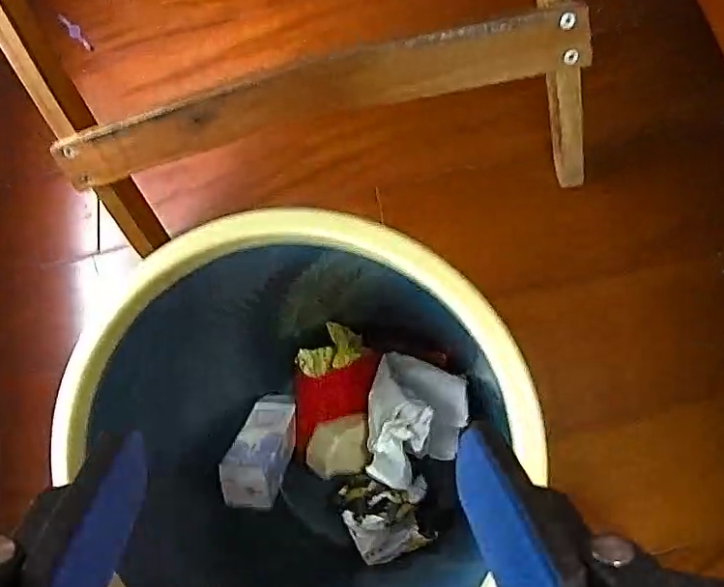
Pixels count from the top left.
**Question:** Is the spot at (252, 414) or is the spot at (415, 211) the farther one from the camera?
**Answer:** The spot at (415, 211).

**Question:** Looking at this photo, what's the depth of the spot at (648, 13)?
**Answer:** Close to 50.0 centimeters.

**Question:** Depth to the spot at (330, 447), please.
**Answer:** 42.7 centimeters from the camera.

